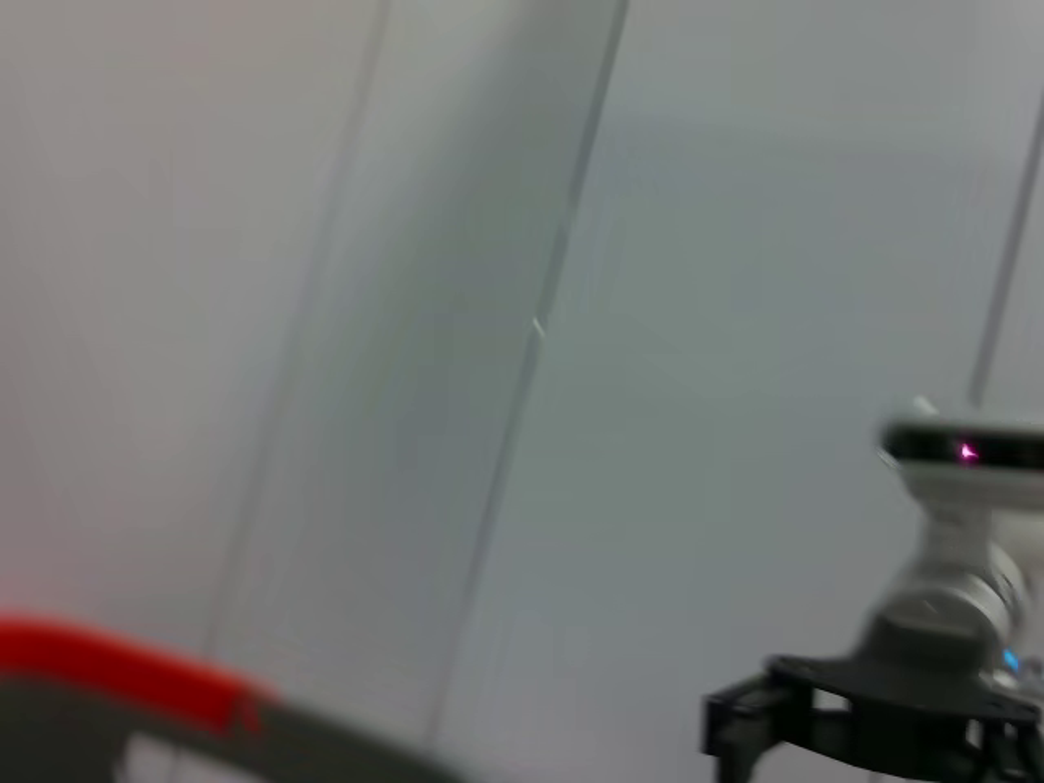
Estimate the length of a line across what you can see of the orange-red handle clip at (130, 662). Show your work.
Real span ≈ 2.4 cm
Opposite edges: (120, 698), (136, 643)
Span in the image = √((136 - 120)² + (698 - 643)²) = 57 px
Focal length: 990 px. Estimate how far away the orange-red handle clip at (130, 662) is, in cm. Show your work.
Distance = focal length × real span / span in the image = 990 × 2.4 / 57 = 41.7 cm
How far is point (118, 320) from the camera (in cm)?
49.4
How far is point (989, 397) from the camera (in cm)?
83.1
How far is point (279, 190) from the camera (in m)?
0.589
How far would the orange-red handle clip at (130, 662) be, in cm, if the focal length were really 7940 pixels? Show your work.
Distance = focal length × real span / span in the image = 7940 × 2.4 / 57 = 334.3 cm
